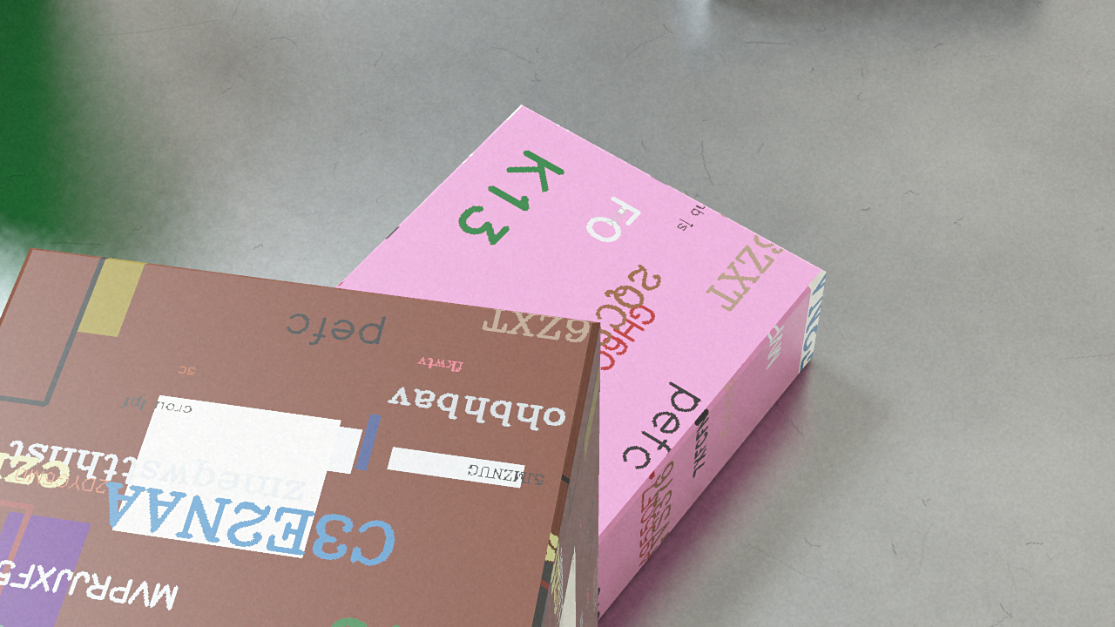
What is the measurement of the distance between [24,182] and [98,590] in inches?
10.30

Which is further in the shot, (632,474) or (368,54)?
(368,54)

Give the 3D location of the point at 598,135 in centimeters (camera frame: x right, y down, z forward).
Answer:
(0.9, -4.0, 44.0)

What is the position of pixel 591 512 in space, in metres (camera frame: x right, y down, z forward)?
(0.004, 0.024, 0.230)

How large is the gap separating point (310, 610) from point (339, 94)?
0.27 metres

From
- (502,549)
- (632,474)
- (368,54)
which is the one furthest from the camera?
(368,54)

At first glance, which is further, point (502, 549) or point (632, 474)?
point (632, 474)

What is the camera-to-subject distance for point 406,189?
0.43 m

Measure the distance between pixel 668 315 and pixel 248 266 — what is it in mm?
100

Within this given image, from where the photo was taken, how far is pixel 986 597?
0.37 metres

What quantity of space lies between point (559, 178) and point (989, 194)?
101mm

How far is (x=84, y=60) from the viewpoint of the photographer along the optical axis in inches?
17.96

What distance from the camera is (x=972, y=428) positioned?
392 millimetres

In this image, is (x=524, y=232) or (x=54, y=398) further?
(x=524, y=232)

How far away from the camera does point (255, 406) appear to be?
0.664 feet

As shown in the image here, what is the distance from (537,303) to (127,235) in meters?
0.10

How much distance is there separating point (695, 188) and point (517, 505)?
0.797 feet

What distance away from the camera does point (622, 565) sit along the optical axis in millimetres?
362

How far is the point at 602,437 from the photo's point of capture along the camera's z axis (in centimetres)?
35.6

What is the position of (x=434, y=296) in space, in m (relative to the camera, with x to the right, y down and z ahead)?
(-0.024, -0.003, 0.376)

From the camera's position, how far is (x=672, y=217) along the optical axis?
1.269 ft

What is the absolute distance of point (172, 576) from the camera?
191mm

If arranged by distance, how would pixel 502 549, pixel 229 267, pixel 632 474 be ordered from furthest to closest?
pixel 229 267, pixel 632 474, pixel 502 549
